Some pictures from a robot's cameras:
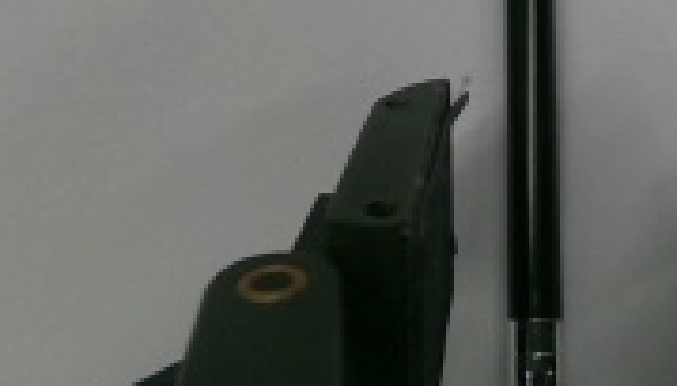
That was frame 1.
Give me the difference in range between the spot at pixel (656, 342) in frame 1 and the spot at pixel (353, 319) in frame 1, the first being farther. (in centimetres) by 3.5 centimetres
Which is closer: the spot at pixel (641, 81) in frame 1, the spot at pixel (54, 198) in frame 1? The spot at pixel (641, 81) in frame 1 is nearer.
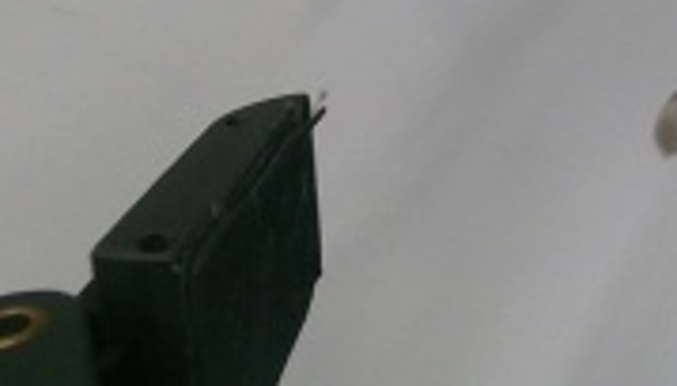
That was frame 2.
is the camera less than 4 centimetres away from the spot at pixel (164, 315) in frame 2 no
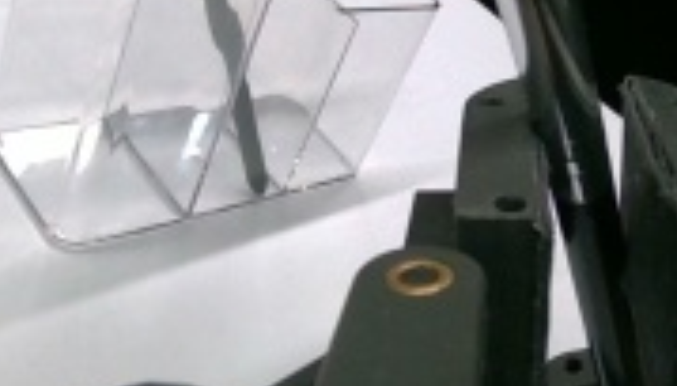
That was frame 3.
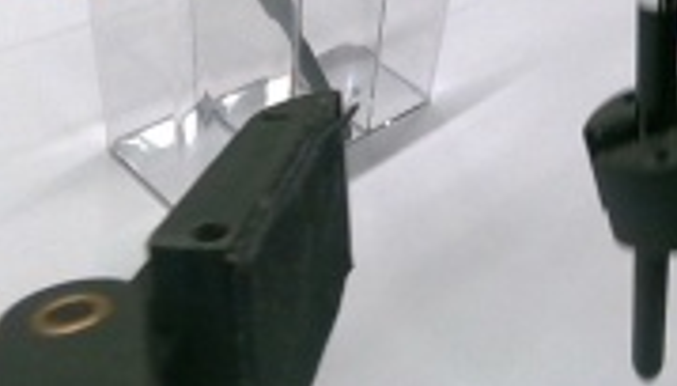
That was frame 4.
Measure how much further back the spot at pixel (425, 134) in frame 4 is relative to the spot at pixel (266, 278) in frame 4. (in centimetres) The spot at pixel (425, 134) in frame 4 is 27.9 centimetres farther back.
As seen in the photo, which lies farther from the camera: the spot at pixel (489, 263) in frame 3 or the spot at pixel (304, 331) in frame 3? The spot at pixel (304, 331) in frame 3 is further away.
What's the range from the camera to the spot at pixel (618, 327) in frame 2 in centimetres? The spot at pixel (618, 327) in frame 2 sits about 21.4 centimetres away.
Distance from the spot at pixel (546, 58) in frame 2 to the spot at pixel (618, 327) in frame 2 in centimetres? Roughly 8.8 centimetres in a straight line.
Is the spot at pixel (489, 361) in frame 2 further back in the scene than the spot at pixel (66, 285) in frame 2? no
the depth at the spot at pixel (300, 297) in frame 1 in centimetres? It's 6.9 centimetres away.
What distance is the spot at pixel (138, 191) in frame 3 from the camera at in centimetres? Approximately 27.0 centimetres.
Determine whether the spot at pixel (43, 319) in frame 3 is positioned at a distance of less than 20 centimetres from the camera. no
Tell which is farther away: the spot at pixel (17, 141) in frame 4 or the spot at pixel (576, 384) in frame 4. The spot at pixel (17, 141) in frame 4, by depth.
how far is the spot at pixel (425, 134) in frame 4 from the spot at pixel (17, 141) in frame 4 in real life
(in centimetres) My estimate is 15.6 centimetres.
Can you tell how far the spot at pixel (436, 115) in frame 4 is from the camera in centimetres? It's roughly 36.2 centimetres from the lens.
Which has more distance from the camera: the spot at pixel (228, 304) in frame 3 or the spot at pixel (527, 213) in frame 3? My answer is the spot at pixel (228, 304) in frame 3.
